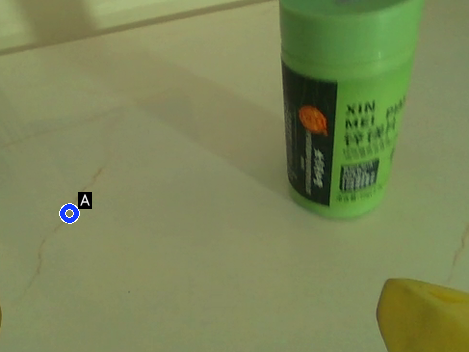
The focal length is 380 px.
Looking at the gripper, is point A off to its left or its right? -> Looks like left.
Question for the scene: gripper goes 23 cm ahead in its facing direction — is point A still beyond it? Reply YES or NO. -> NO
